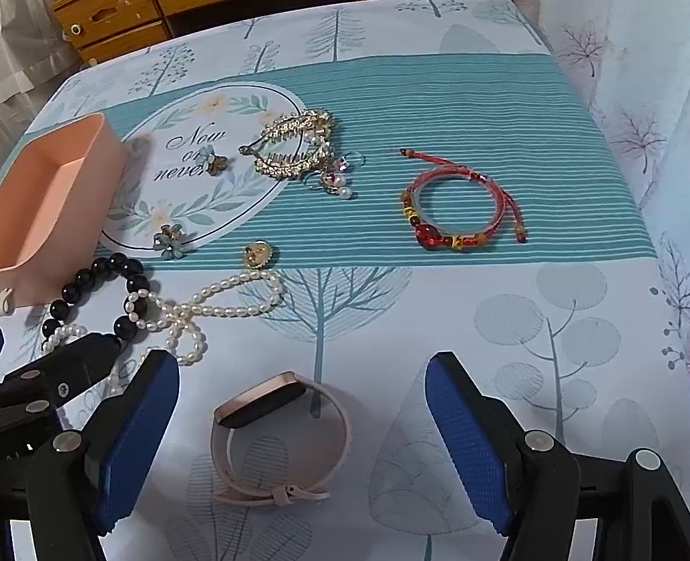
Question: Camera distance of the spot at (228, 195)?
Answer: About 27.7 cm

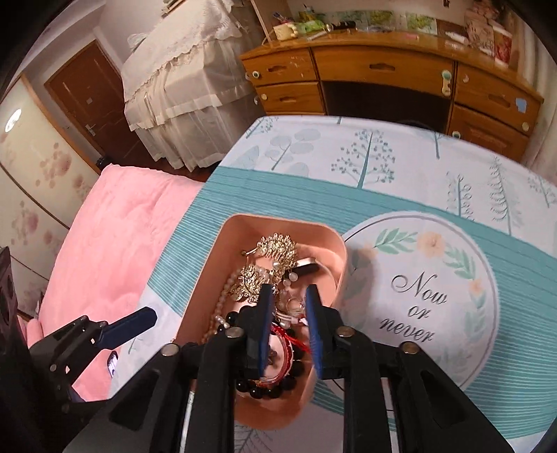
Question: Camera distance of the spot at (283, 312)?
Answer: About 18.9 cm

